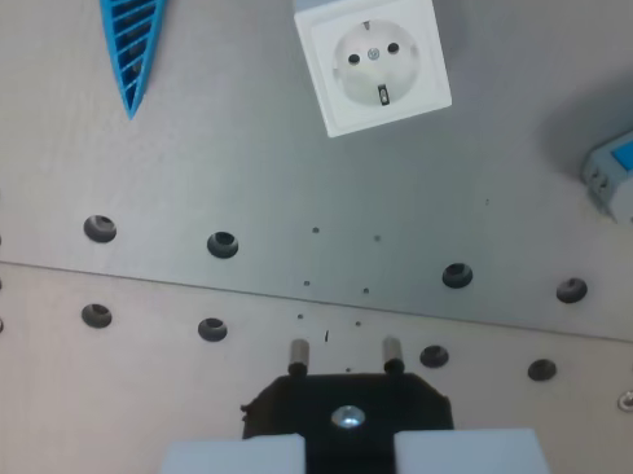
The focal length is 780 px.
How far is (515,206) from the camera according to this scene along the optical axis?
44.1 centimetres

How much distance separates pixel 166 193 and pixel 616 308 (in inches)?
10.93

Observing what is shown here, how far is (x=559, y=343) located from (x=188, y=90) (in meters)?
0.272

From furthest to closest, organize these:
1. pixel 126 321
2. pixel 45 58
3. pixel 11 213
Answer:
pixel 126 321 → pixel 11 213 → pixel 45 58

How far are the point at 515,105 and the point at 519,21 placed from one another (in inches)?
1.73

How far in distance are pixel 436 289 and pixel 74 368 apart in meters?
0.235

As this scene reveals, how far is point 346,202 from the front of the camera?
1.453ft

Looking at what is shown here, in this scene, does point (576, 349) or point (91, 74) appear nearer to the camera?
point (91, 74)

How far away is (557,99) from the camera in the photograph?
41.1 cm

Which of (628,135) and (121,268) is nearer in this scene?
(628,135)

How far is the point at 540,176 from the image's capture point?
0.432 meters

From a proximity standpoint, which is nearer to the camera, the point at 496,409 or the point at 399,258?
the point at 399,258

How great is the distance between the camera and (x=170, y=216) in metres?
0.450

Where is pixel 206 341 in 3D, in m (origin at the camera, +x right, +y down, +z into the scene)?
(-0.069, 0.065, 0.490)

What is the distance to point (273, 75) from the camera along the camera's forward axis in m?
0.409

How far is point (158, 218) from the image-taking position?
0.451 metres

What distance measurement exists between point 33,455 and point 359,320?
0.807ft

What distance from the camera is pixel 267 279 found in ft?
1.535

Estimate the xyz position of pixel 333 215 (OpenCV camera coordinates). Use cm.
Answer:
(1.0, -1.3, 44.7)

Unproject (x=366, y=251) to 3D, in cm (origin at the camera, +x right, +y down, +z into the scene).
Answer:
(3.0, 0.8, 45.7)

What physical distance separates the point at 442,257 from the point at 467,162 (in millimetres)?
61

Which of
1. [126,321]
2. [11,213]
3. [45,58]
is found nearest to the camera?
[45,58]

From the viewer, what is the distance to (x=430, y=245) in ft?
1.491
